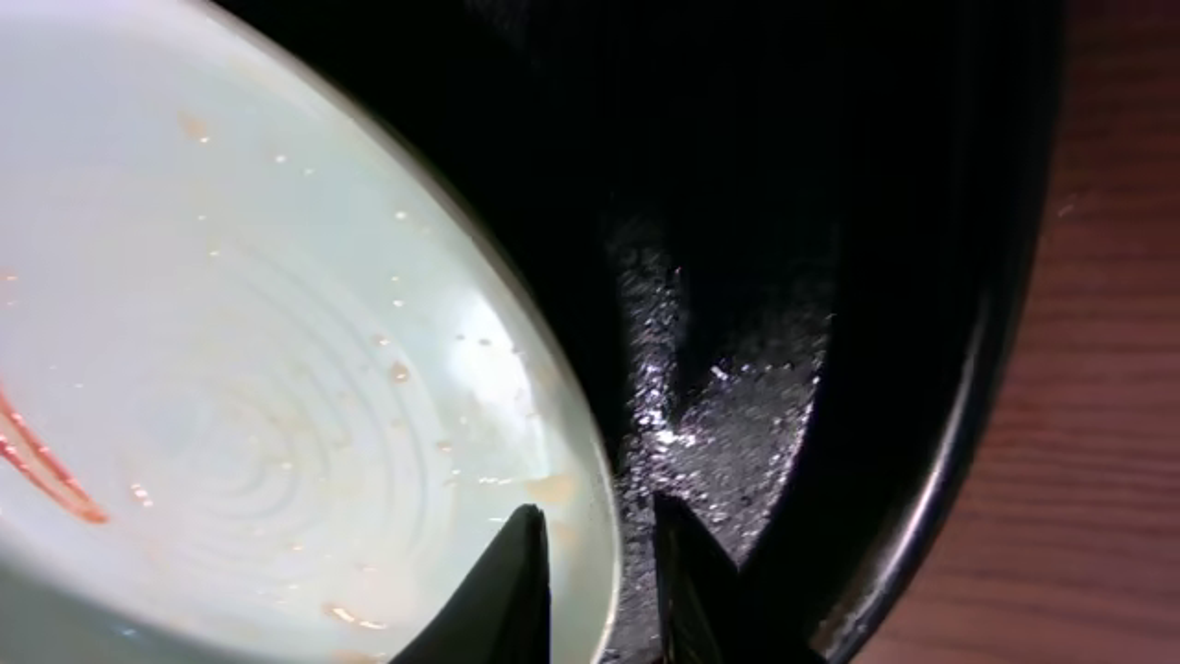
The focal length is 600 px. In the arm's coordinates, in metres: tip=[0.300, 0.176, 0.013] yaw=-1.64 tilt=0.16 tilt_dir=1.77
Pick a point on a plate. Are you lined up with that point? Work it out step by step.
Plate: pixel (292, 406)
Spot straight below the gripper: (602, 456)
Offset right in the picture ≈ -0.065 m
Offset up in the picture ≈ 0.003 m
Picture right, in the arm's axes = (cos(yaw), sin(yaw)) = (cos(-1.64), sin(-1.64)) = (-0.069, -0.998)
Picture up, in the arm's axes = (-sin(yaw), cos(yaw)) = (0.998, -0.069)
Move = offset right × picture right + offset up × picture up = -0.065 × (-0.069, -0.998) + 0.003 × (0.998, -0.069) = (0.007, 0.065) m
New position = tip + move = (0.300, 0.176) + (0.007, 0.065) = (0.307, 0.241) m
Length of the move = √(0.007² + 0.065²) = 0.065 m
Lined up (within 0.02 m)? 0.065 ≥ 0.02, so no
